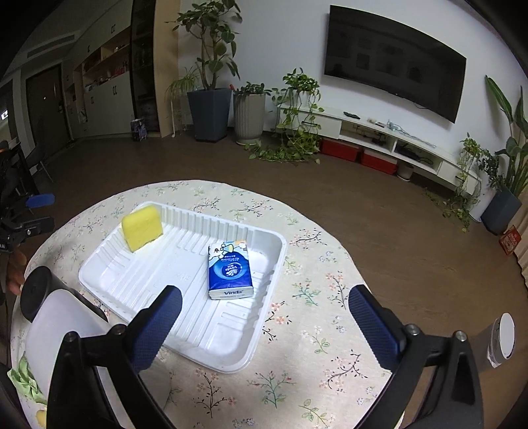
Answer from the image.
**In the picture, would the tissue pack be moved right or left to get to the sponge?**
left

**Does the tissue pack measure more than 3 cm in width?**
yes

